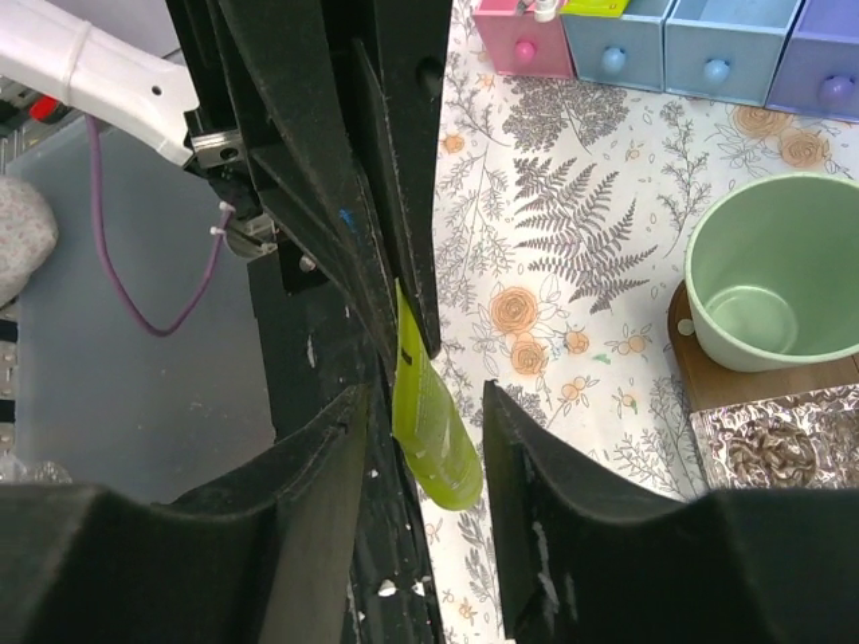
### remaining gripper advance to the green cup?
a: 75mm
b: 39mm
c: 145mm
c

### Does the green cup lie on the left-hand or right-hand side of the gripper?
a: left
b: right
b

